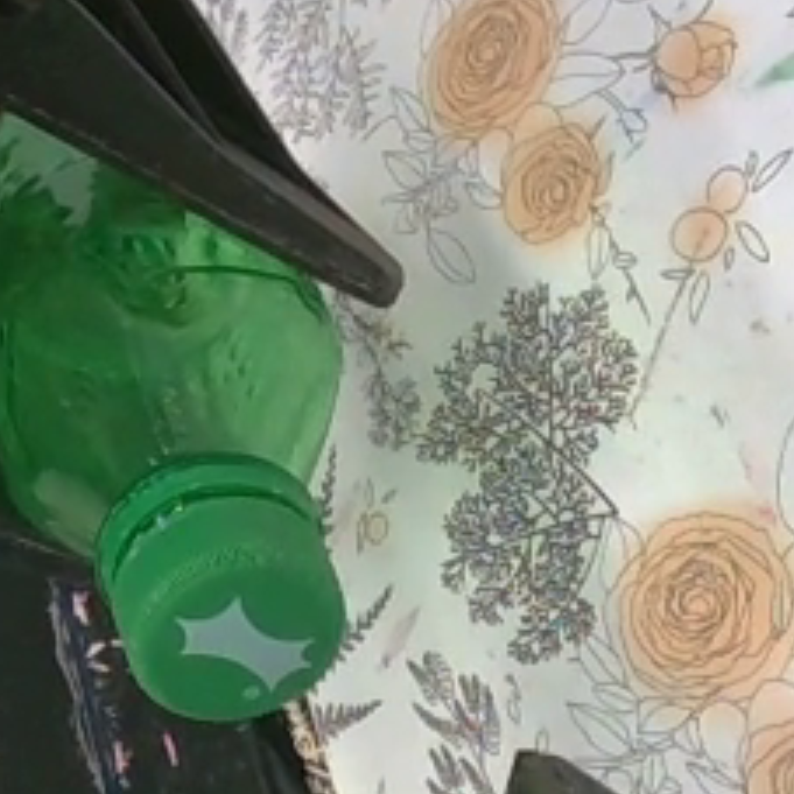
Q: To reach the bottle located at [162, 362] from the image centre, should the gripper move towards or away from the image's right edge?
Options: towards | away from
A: away from
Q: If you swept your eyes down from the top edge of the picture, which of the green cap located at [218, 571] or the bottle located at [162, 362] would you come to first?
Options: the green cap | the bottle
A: the bottle
